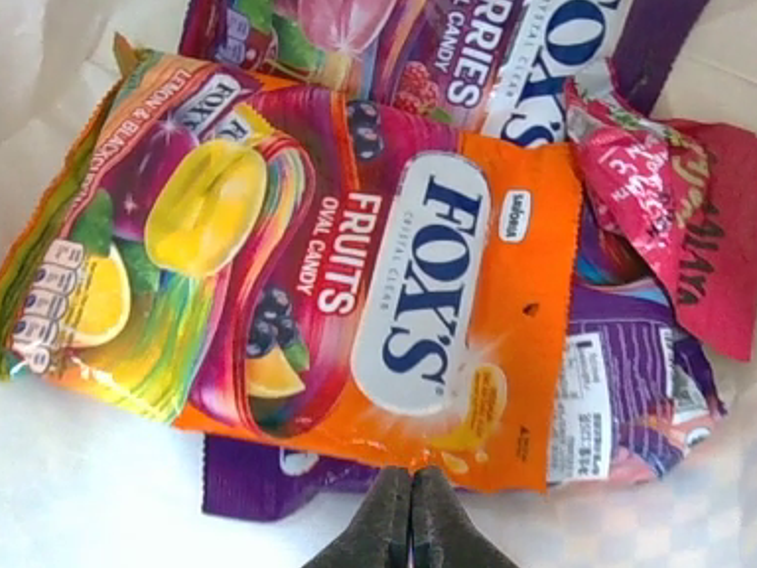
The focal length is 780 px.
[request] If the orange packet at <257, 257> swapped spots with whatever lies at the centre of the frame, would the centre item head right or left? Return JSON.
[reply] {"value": "left"}
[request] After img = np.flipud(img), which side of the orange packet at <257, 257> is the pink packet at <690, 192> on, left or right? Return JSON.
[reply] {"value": "right"}
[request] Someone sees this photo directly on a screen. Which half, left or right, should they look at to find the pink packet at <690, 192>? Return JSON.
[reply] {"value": "right"}
